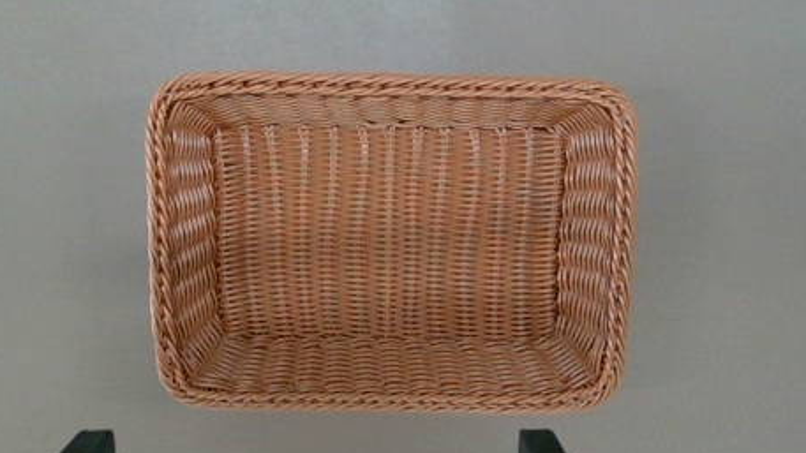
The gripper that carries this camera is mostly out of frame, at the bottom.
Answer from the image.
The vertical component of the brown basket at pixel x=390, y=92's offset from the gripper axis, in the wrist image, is 10.0 cm up.
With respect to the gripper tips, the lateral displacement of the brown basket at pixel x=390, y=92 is 3.0 cm right.
